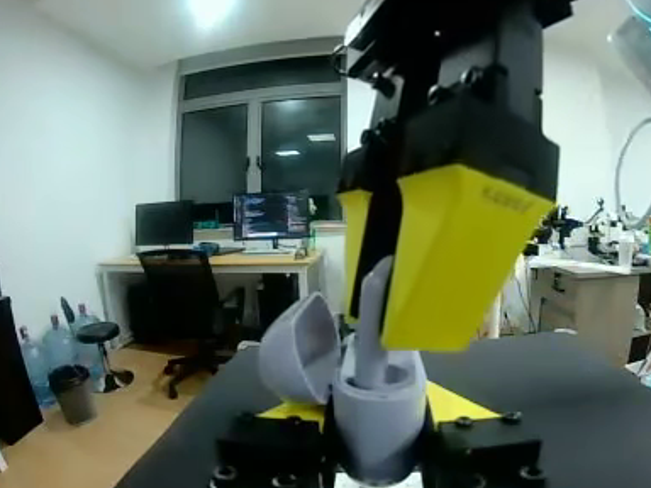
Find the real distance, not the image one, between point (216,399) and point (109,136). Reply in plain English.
Roughly 2.81 m.
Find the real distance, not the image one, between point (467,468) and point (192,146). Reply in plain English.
Roughly 3.50 m.
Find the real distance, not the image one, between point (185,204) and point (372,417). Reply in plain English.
Roughly 2.83 m.
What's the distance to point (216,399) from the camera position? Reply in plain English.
Maybe 0.48 m.
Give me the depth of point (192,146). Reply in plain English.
Approximately 3.16 m.
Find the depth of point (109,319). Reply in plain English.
Point (109,319) sits about 2.46 m away.
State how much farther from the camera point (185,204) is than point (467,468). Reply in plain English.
My estimate is 2.59 m.
